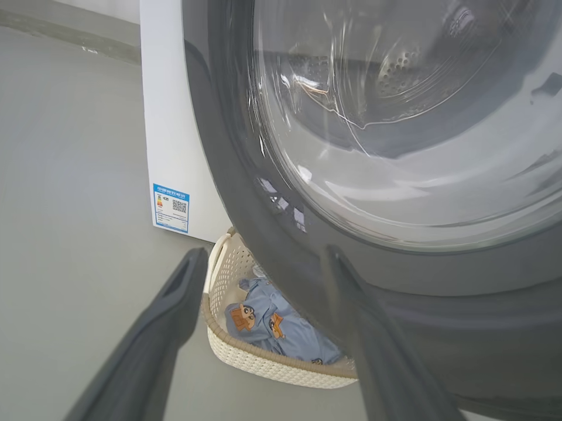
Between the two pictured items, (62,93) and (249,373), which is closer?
(249,373)

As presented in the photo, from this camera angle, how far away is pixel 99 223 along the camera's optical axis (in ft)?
1.820

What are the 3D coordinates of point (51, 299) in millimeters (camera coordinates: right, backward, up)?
(-363, -441, -142)

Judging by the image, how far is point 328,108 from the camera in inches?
15.94

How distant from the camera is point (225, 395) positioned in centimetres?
42.1

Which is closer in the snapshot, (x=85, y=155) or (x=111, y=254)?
(x=111, y=254)

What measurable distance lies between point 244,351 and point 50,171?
23.08 inches

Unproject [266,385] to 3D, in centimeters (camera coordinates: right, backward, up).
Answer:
(-2.3, -44.5, -26.7)

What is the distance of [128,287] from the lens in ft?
1.601

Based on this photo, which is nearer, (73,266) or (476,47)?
(476,47)

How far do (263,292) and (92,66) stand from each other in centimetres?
103.8

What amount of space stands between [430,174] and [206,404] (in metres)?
0.461

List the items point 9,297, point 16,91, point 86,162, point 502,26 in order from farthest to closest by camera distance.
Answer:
point 16,91 → point 86,162 → point 9,297 → point 502,26

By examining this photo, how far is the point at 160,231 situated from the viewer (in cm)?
58.0

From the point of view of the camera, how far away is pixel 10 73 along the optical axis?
812 mm

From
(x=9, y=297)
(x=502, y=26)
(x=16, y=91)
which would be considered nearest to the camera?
(x=502, y=26)

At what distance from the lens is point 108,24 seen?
106.8 cm

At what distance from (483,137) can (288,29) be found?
11.37 inches

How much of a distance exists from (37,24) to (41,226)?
0.949m

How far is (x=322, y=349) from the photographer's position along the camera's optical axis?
1.463 feet

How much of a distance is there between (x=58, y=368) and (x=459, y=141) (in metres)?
0.634

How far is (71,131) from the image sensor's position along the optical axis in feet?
2.330

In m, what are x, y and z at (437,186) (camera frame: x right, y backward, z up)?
(0.230, -0.436, 0.036)
